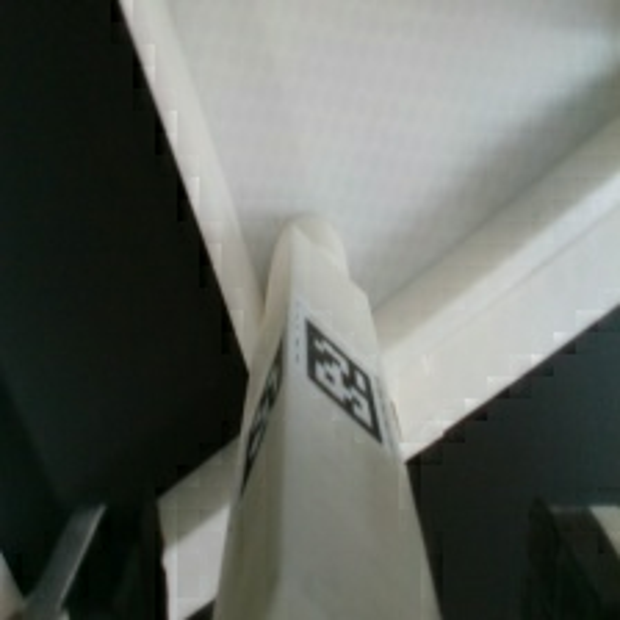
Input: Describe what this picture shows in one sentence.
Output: A white, tapered part with black-and-white square markers reaches toward the corner of a white panel with raised edges, against a dark background.
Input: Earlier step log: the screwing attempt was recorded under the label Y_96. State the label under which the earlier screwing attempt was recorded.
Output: Y_96
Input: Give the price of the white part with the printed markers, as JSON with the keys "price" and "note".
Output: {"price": null, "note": "The price can't be told from the photo."}
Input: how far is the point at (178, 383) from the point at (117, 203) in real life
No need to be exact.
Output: Close to 5 cm.
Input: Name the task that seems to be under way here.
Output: Assembling a small table
